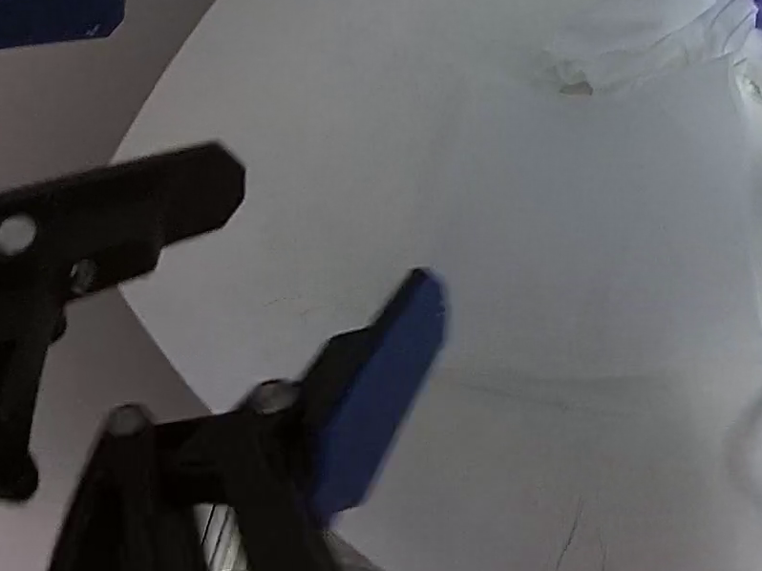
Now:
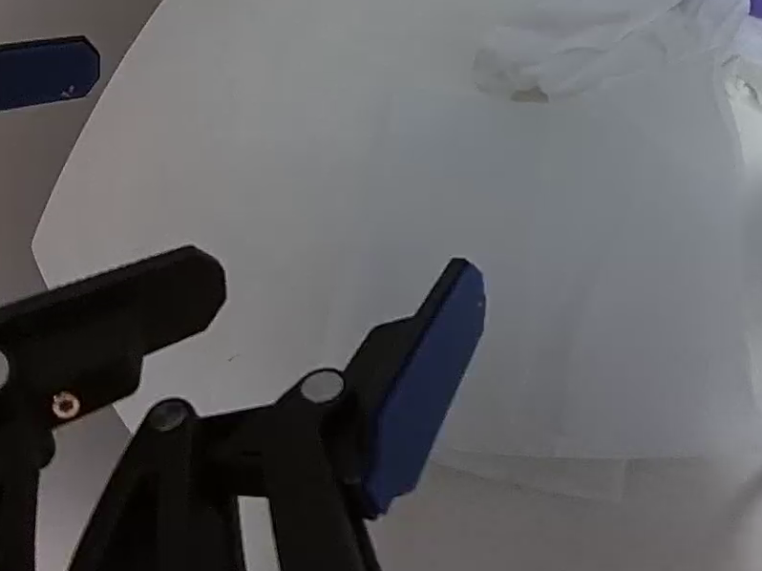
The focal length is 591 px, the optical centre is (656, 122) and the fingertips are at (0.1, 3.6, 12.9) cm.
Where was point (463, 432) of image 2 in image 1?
[515, 360]
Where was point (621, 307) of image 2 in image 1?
[651, 258]
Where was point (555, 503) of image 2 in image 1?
[594, 420]
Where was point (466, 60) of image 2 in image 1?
[520, 59]
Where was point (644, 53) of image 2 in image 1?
[671, 56]
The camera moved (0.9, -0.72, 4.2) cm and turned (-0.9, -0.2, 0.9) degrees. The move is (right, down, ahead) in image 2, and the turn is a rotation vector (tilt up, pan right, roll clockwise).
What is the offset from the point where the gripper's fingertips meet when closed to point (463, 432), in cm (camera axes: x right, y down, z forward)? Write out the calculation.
Same point in image 1: (515, 360)
Lens distortion: too large to triangulate
Depth ~ 13.8 cm
Right of the camera ~ -5.2 cm
Down from the camera ~ 8.4 cm
Offset = (right, down, depth) - fingertips = (-5.2, 8.4, 13.8) - (0.1, 3.6, 12.9) = (-5.3, 4.8, 0.9) cm
Between the fingers? no
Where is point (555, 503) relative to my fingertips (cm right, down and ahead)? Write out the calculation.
Same point in image 1: (594, 420)
Lens distortion: too large to triangulate
Depth ~ 12.8 cm
Right of the camera ~ -2.6 cm
Down from the camera ~ 9.9 cm
Offset = (right, down, depth) - fingertips = (-2.6, 9.9, 12.8) - (0.1, 3.6, 12.9) = (-2.7, 6.3, -0.1) cm
Between the fingers? no
